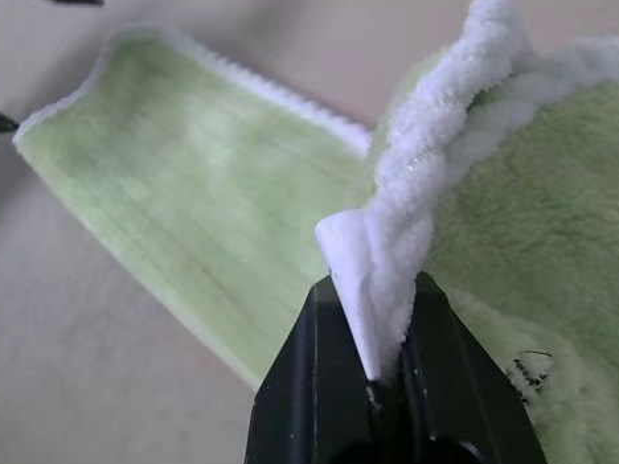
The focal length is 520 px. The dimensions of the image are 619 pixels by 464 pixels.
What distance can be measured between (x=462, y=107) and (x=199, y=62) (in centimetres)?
24.4

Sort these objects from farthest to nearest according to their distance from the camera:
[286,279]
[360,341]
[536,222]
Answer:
[286,279] → [536,222] → [360,341]

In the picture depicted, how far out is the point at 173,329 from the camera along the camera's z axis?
0.746 ft

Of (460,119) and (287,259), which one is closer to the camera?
(460,119)

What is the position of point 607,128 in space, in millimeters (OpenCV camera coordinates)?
(62, -22, 108)

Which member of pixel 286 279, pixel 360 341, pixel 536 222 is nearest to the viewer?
pixel 360 341

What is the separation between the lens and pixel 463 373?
0.063 m

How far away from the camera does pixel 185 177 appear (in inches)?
10.30

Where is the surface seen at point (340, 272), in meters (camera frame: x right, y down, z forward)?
(0.004, 0.006, 0.071)

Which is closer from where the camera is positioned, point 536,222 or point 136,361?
point 536,222

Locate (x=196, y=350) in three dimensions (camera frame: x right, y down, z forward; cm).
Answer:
(-4.7, 5.0, 21.9)

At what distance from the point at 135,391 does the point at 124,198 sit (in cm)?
10.1

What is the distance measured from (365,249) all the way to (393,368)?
16 mm

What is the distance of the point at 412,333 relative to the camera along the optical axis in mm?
67

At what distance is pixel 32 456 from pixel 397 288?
8.86 inches

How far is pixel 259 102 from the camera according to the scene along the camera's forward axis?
10.41 inches

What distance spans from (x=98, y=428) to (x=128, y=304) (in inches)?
2.17

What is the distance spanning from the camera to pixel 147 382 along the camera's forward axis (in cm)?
22.1

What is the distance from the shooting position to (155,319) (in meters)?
0.233

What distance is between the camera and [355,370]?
0.207 feet

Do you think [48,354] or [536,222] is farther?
[48,354]

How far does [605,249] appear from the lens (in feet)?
0.347

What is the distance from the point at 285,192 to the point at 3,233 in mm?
175
